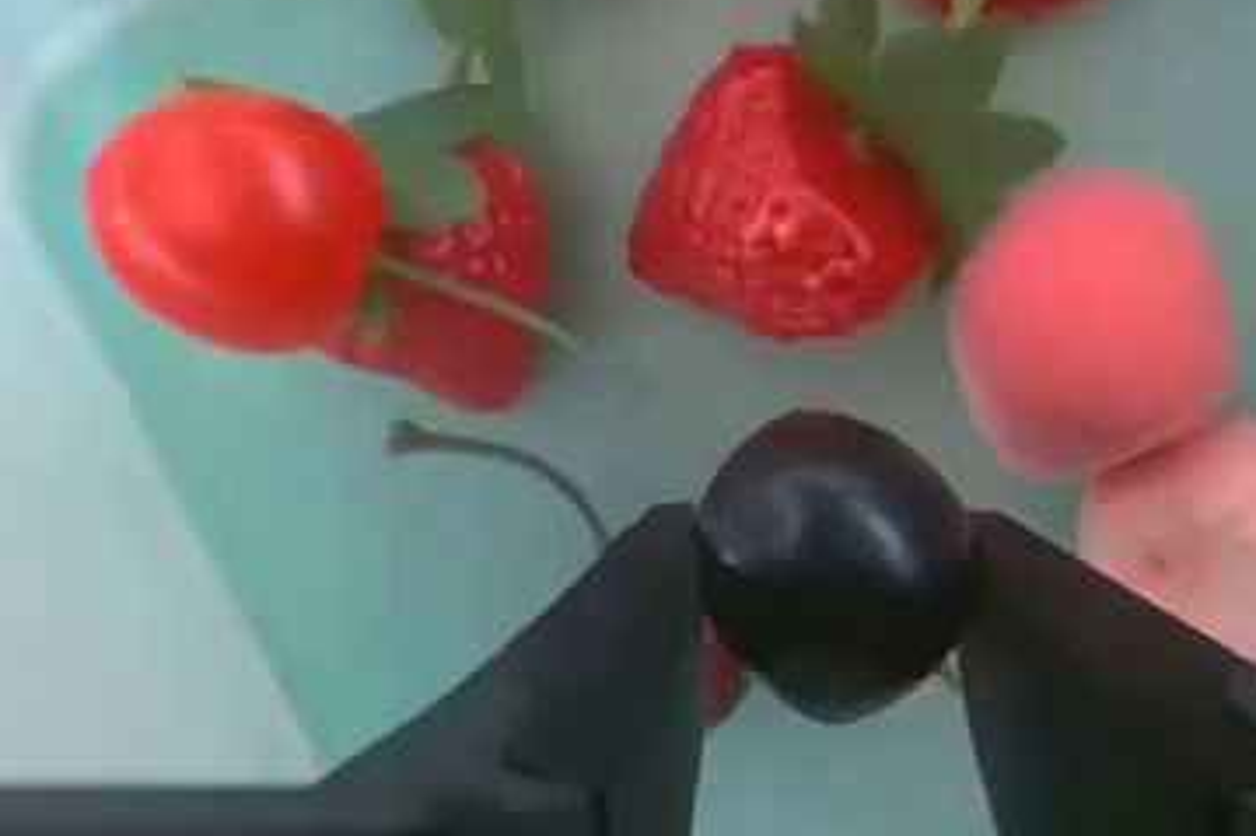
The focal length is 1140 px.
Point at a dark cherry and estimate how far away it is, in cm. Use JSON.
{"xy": [830, 515], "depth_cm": 9.3}
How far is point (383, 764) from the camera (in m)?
0.061
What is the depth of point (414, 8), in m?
0.150
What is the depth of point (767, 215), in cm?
11.5
